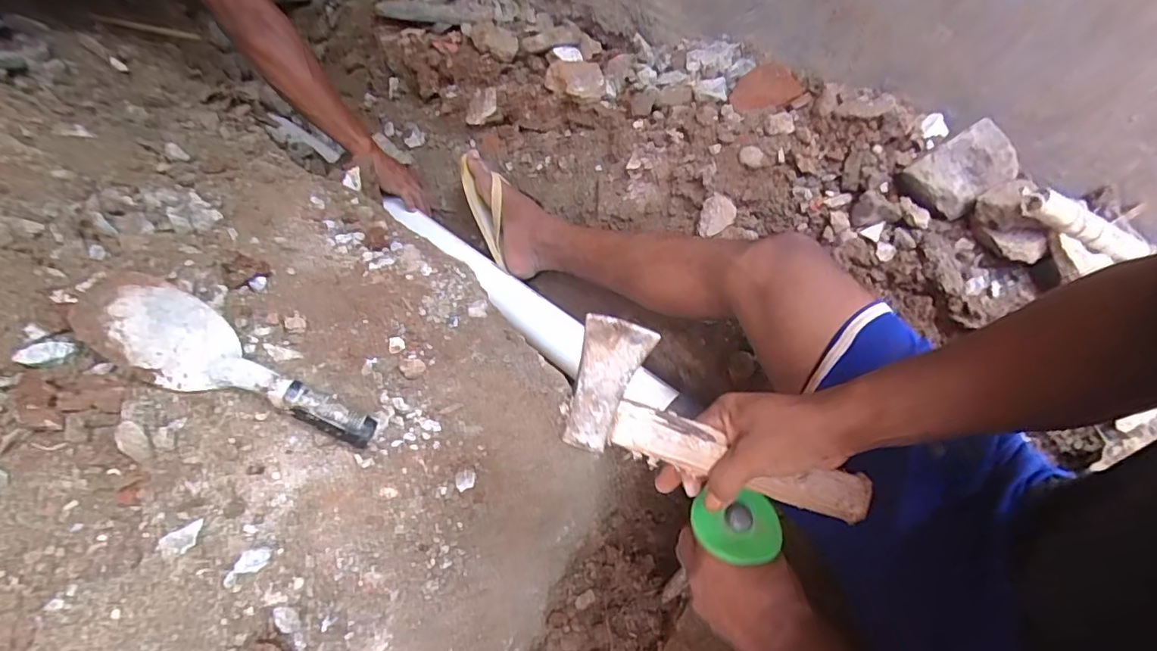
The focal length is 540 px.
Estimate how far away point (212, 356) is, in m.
0.47
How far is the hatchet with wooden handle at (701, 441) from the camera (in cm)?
44.2
